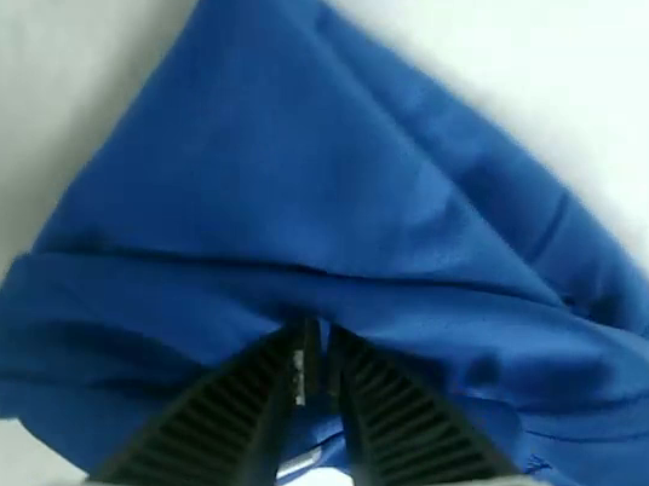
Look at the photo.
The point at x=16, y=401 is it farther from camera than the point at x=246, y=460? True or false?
True

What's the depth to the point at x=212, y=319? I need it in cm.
Around 13.6cm

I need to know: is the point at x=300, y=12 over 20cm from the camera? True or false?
False

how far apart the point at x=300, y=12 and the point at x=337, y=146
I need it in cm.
Around 3.0cm

